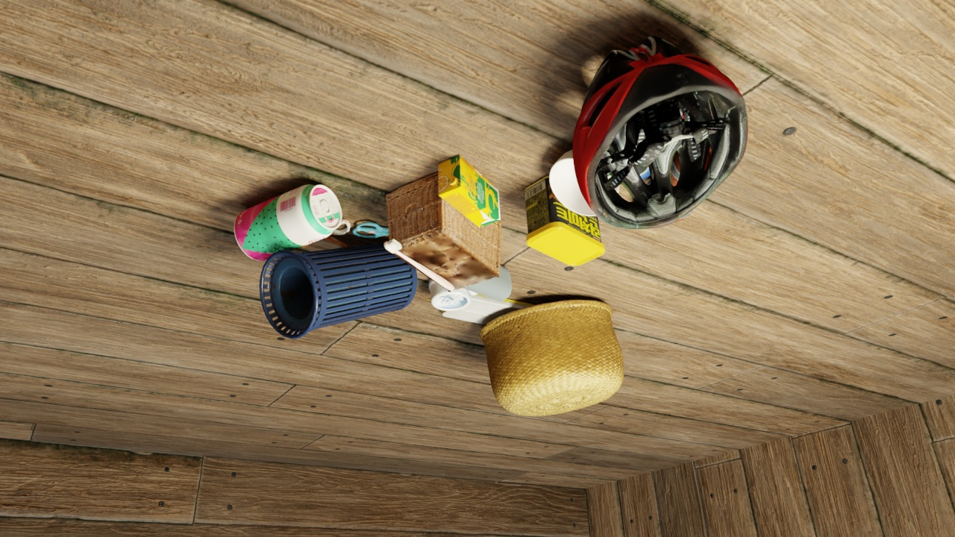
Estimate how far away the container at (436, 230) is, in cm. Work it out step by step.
Opposite edges: (390, 192), (498, 274)
Physical size ≈ 22.5 cm
Size in the image = √((498 − 390)² + (274 − 192)²) = 136 px
Focal length ≈ 680 px
Distance from the camera = focal length × physical size ÷ size in the image = 680 × 22.5 ÷ 136 = 112.5 cm
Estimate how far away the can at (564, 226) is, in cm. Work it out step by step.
Opposite edges: (525, 188), (602, 254)
Physical size ≈ 16.5 cm
Size in the image = √((602 − 525)² + (254 − 188)²) = 101 px
Distance from the camera = focal length × physical size ÷ size in the image = 680 × 16.5 ÷ 101 = 111.1 cm
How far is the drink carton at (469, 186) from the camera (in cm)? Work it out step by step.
Opposite edges: (438, 164), (499, 220)
Physical size ≈ 12.8 cm
Size in the image = √((499 − 438)² + (220 − 164)²) = 83 px
Distance from the camera = focal length × physical size ÷ size in the image = 680 × 12.8 ÷ 83 = 104.9 cm
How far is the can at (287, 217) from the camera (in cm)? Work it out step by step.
Opposite edges: (237, 243), (338, 201)
Physical size ≈ 17.6 cm
Size in the image = √((338 − 237)² + (243 − 201)²) = 109 px
Distance from the camera = focal length × physical size ÷ size in the image = 680 × 17.6 ÷ 109 = 109.8 cm
